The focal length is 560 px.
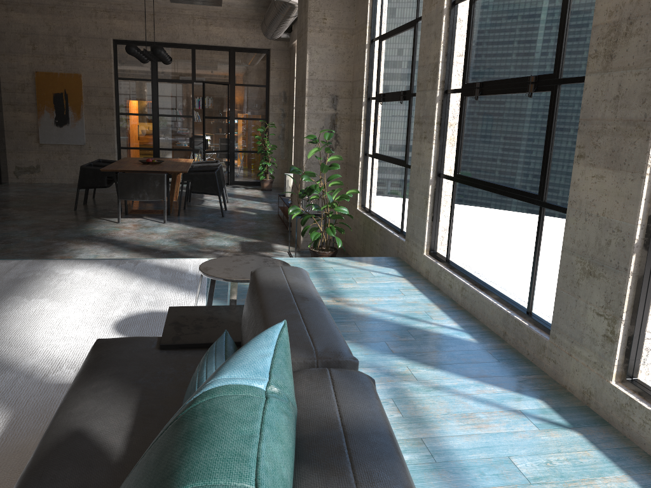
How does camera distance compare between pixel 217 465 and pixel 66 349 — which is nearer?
pixel 217 465

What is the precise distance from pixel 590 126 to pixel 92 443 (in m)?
2.31

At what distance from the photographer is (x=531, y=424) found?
2.35 metres

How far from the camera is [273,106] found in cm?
1294

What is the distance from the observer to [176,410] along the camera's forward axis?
1.59 metres

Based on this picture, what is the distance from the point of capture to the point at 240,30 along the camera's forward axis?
12.4 m

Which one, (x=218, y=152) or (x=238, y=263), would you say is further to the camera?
(x=218, y=152)

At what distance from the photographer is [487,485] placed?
194 cm

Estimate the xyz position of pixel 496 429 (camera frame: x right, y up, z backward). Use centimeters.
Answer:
(70, -76, -230)

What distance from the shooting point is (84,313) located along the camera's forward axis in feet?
11.1

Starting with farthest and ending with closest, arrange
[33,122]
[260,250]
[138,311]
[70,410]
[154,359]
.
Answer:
[33,122] > [260,250] > [138,311] > [154,359] > [70,410]

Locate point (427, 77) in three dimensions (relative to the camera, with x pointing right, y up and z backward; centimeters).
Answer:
(80, 131, -443)

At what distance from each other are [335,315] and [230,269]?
3.38ft

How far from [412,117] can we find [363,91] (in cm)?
157

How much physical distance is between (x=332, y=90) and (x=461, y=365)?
4.74 meters

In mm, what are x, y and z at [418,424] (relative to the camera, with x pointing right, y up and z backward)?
(378, -740, -2306)

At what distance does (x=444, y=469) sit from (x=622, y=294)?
40.6 inches

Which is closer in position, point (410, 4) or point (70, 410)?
point (70, 410)

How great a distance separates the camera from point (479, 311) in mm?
3554

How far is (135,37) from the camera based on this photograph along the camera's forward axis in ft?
39.7

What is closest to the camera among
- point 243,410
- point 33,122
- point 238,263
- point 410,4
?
point 243,410

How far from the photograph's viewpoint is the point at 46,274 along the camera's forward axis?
4120 millimetres

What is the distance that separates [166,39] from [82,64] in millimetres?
1837
